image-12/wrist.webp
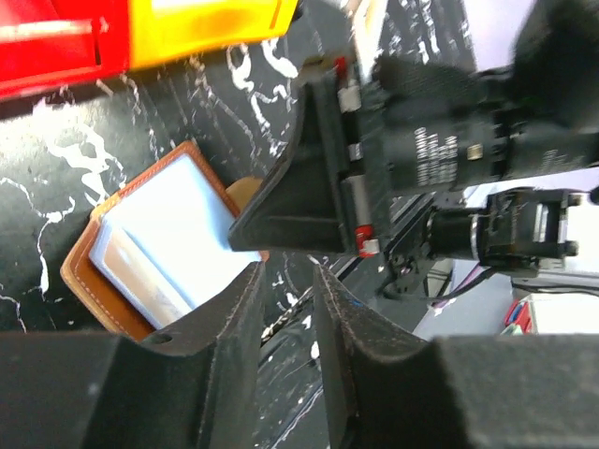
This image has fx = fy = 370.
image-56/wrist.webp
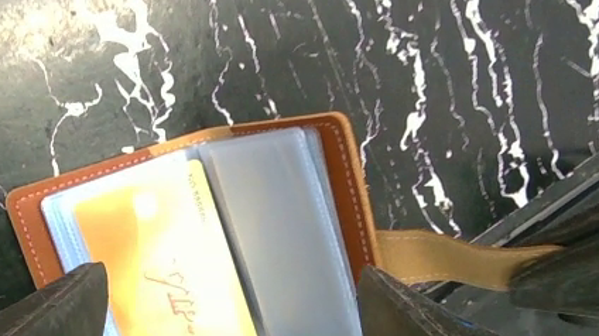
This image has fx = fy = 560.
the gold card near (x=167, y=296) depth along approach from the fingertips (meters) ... 0.035
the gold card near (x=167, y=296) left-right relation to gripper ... left
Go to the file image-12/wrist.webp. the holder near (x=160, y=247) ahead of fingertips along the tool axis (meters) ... 0.048
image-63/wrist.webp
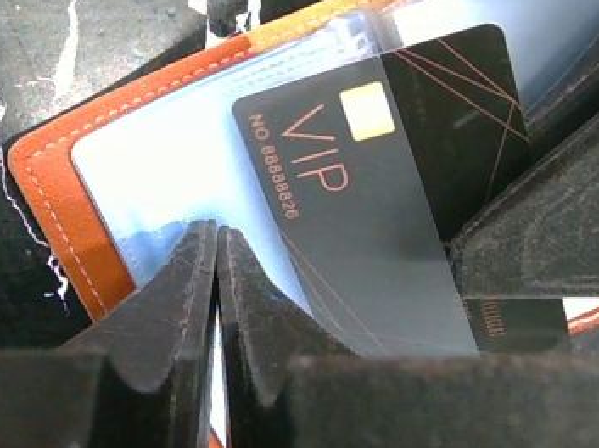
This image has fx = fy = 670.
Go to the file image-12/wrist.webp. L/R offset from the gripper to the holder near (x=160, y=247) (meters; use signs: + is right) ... -0.076
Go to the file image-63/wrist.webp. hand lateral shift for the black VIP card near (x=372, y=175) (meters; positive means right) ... 0.033
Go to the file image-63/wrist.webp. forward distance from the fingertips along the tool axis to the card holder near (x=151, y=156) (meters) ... 0.010
